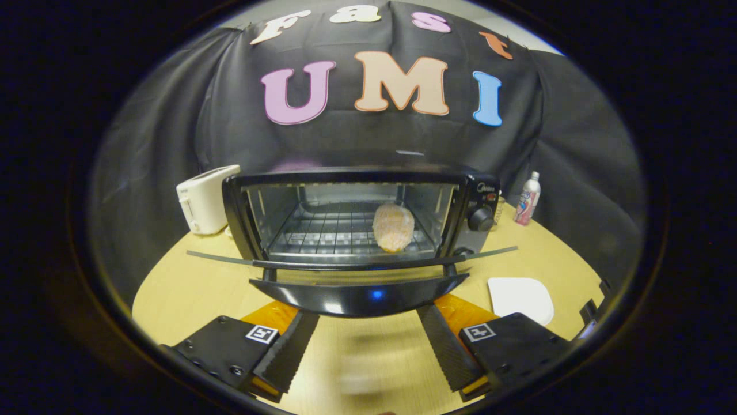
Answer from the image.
Prompt: Need to know how much deeper pixel (459, 98) is than pixel (488, 226). No need to be exact. Say it as you would aloud.
Response: thirty-one centimetres

Prompt: For pixel (361, 132) and pixel (483, 200), how much farther from the camera is the first? No need to be exact. Say it as you would aloud.
Response: thirty-nine centimetres

Prompt: Need depth of pixel (288, 143) from the camera. No need to be exact. Say it as you would aloud.
Response: fifty-nine centimetres

Prompt: From the camera's point of view, is pixel (297, 147) more than 29 centimetres away? Yes or no?
Response: yes

